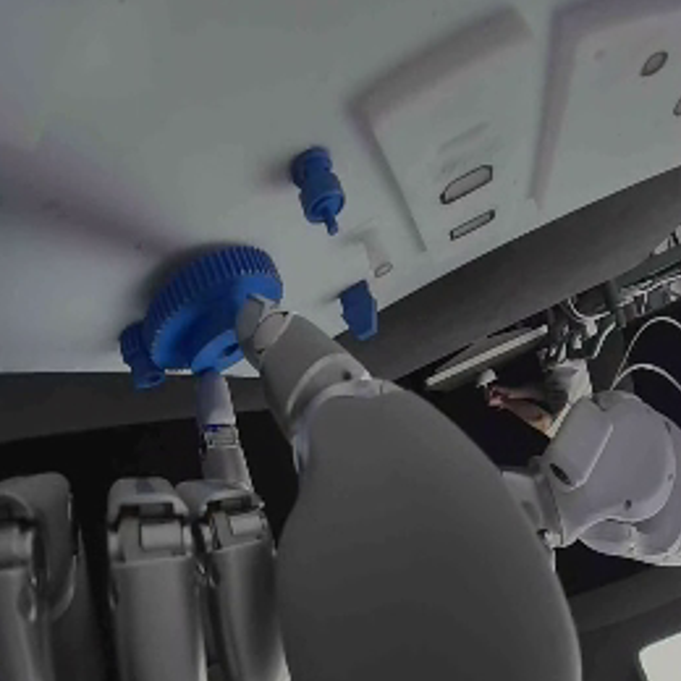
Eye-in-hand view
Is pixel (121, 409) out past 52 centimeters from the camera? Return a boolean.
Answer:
false
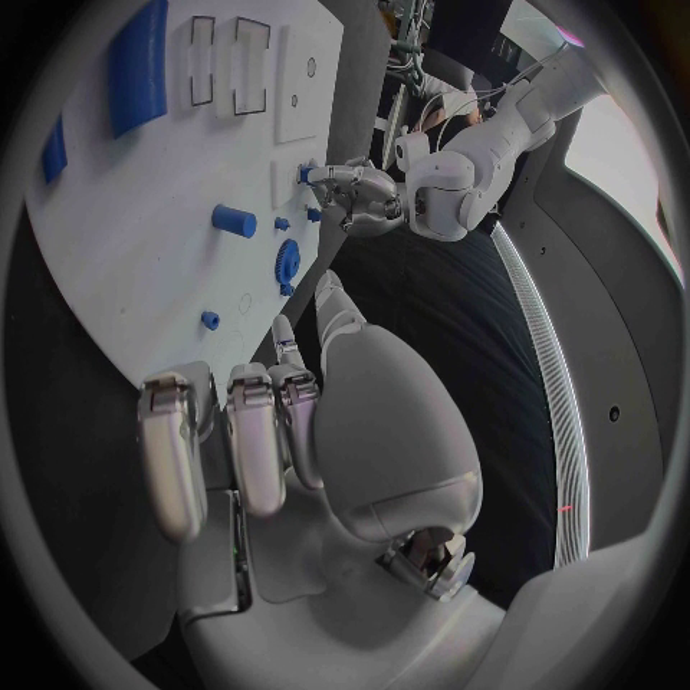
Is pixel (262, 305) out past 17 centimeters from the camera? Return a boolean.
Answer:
true
